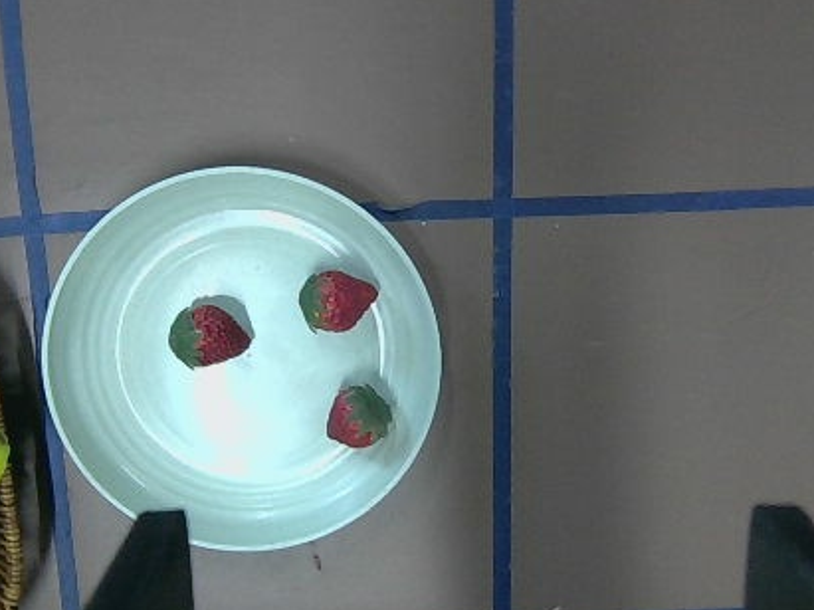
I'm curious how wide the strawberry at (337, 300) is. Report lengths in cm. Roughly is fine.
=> Just about 3 centimetres.
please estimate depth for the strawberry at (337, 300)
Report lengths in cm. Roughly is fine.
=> 45 centimetres.
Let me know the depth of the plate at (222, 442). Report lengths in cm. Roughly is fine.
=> Roughly 48 centimetres from the viewpoint.
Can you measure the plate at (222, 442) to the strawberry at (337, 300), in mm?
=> About 102 millimetres apart.
